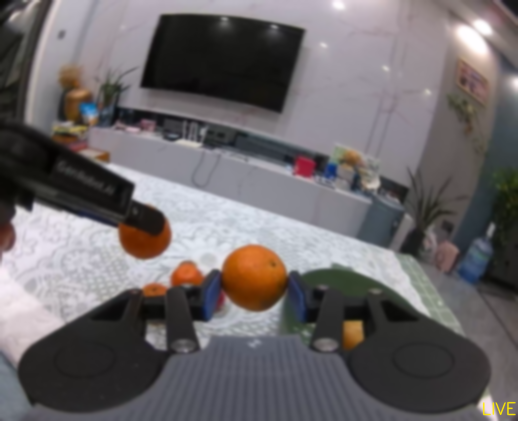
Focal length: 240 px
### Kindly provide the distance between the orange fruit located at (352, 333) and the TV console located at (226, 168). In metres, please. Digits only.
1.52

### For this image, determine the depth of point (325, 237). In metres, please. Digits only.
0.58

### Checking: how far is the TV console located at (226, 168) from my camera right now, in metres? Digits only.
1.64

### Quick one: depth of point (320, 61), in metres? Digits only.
1.48

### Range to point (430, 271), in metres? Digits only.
1.55

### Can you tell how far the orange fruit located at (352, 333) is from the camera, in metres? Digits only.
0.23

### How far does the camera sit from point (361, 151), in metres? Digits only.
1.70

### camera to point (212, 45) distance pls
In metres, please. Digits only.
1.46

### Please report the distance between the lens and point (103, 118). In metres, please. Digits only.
1.73

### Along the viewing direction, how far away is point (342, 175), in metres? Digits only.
1.69

